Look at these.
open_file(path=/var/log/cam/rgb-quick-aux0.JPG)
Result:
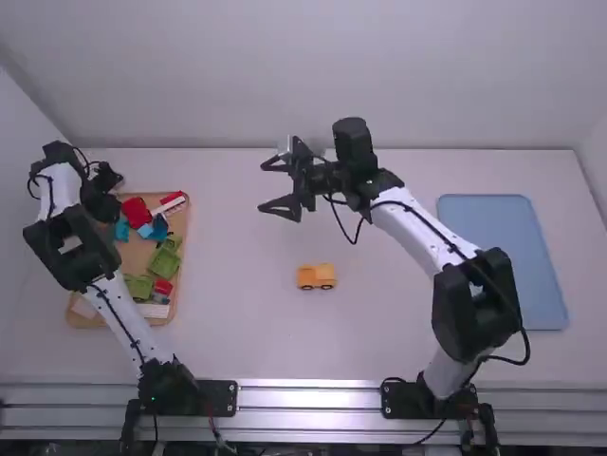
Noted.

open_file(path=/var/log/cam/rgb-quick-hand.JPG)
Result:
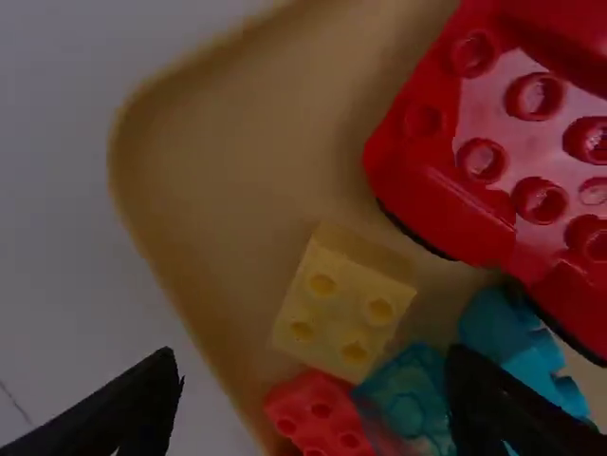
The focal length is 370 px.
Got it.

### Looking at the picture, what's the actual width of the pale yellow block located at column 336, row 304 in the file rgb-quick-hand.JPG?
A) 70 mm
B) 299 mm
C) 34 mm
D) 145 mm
C

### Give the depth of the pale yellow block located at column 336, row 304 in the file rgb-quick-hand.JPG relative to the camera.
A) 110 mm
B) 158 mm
A

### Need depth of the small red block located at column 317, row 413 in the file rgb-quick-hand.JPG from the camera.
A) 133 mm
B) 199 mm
A

